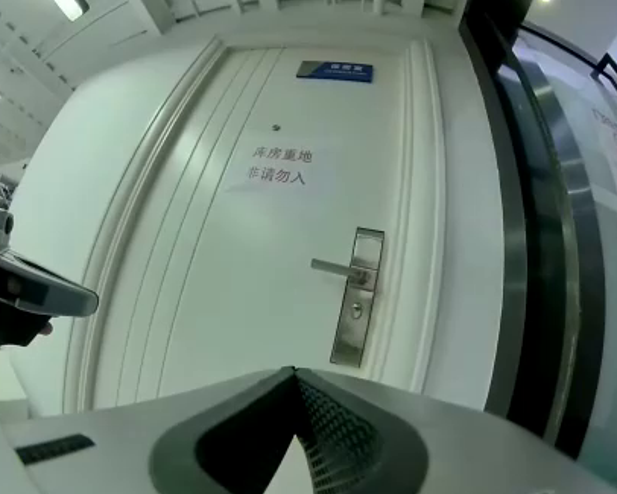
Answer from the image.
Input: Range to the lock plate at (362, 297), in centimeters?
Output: 53.4 cm.
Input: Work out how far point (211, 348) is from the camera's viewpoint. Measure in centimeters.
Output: 53.0 cm.
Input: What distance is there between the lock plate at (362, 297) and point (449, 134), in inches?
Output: 23.0 in.
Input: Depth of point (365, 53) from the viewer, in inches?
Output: 33.6 in.
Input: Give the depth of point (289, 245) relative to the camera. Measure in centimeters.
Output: 60.0 cm.
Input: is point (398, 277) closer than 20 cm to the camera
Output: No.
